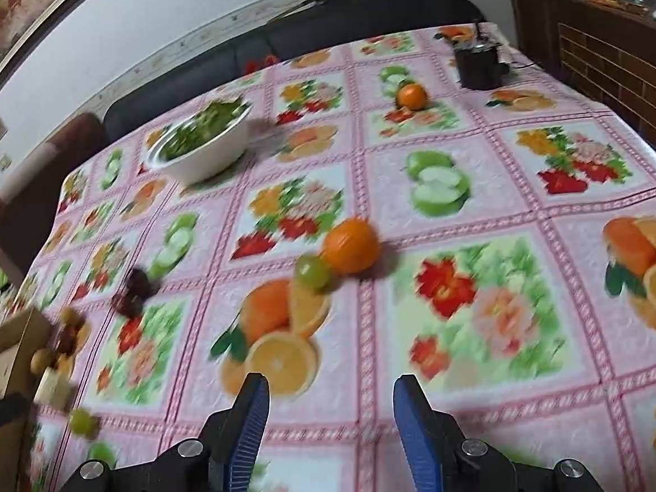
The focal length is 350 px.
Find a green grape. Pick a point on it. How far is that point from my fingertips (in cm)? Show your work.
Where the fingertips would meet: pixel (331, 388), depth ≈ 12.9 cm
Green grape: pixel (311, 270), depth ≈ 21.3 cm
Ahead = object depth − fingertip depth = 21.3 − 12.9 = 8.4 cm
Right of the fingertips ≈ -1.2 cm
Down from the fingertips ≈ -5.1 cm
Straight-line distance = √(ahead² + right² + down²) = √(8.4² + (-1.2)² + (-5.1)²) = 9.9 cm
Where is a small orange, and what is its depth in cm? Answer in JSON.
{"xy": [410, 96], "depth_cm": 32.9}
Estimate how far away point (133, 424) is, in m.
0.198
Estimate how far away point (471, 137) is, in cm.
27.0
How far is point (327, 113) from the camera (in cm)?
40.0
